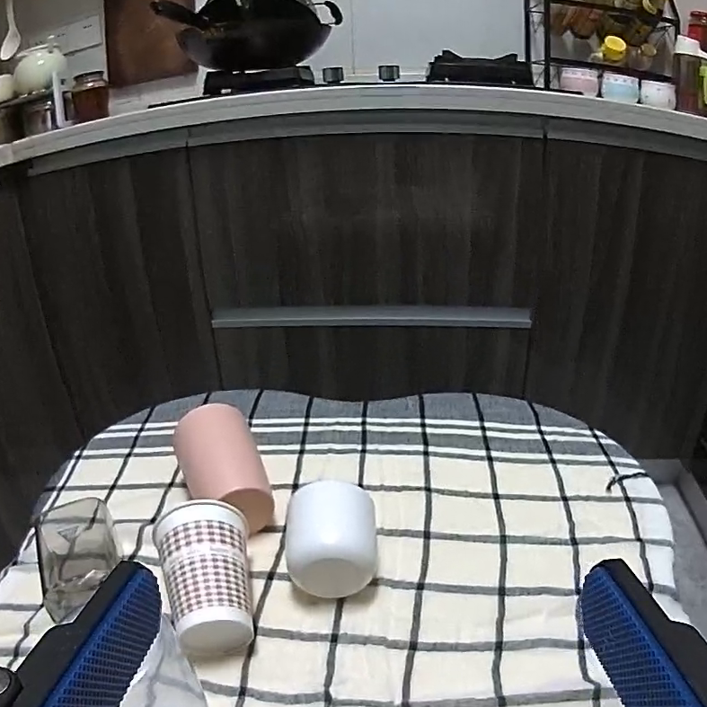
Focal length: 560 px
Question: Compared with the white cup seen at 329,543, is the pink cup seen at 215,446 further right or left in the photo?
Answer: left

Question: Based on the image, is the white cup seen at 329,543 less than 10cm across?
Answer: yep

